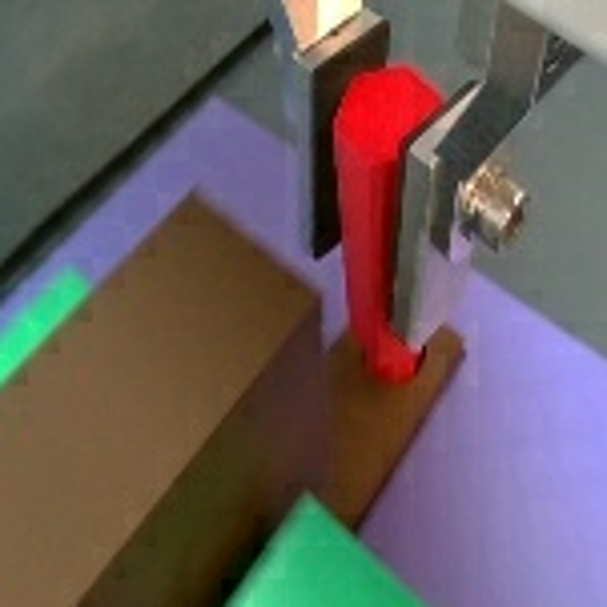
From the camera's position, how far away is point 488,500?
0.542ft

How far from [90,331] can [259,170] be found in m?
0.14

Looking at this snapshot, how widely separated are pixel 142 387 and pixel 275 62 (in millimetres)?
292

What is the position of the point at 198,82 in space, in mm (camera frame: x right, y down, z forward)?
(-57, -90, 359)

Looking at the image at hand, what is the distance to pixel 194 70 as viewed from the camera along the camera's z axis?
0.35 meters

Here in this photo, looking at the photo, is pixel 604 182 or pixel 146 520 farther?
pixel 604 182

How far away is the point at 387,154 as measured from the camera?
12.9 cm

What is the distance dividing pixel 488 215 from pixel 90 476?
7.3 centimetres

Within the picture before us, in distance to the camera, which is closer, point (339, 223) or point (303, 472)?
point (303, 472)

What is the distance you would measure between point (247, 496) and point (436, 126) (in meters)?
0.06

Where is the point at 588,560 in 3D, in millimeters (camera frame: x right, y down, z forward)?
(74, 50, 154)

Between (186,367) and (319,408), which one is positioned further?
(319,408)

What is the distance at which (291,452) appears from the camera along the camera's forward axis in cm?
11.3

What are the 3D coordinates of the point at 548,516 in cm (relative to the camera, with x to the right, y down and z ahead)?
(6.5, 4.2, 16.1)

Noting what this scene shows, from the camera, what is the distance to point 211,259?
10.5 centimetres

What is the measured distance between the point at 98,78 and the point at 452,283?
23.5cm

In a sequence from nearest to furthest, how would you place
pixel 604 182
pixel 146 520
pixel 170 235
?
pixel 146 520 → pixel 170 235 → pixel 604 182

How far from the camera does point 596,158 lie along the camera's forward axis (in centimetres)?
30.7

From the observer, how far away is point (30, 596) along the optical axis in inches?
3.09

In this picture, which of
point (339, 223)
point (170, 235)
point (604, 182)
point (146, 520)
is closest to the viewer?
point (146, 520)

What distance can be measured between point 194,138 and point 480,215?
15.9cm

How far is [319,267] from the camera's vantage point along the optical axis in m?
0.21

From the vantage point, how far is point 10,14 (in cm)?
30.2
